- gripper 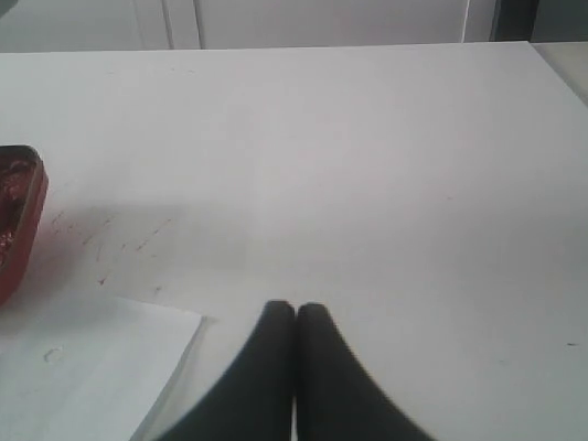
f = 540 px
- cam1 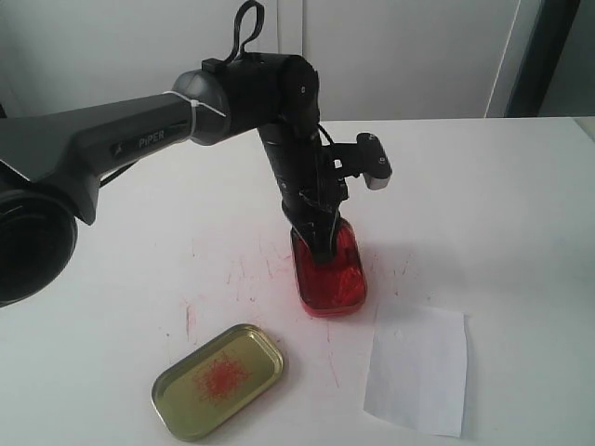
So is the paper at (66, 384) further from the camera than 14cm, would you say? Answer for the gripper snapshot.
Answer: yes
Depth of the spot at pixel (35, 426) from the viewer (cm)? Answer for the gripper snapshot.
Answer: 29.7cm
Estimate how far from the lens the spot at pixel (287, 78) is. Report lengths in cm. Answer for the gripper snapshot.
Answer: 63.5cm
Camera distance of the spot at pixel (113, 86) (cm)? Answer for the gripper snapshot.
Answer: 64.1cm
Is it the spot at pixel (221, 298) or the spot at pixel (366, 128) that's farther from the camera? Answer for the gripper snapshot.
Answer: the spot at pixel (366, 128)
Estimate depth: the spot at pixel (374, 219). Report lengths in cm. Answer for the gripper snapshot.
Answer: 41.4cm
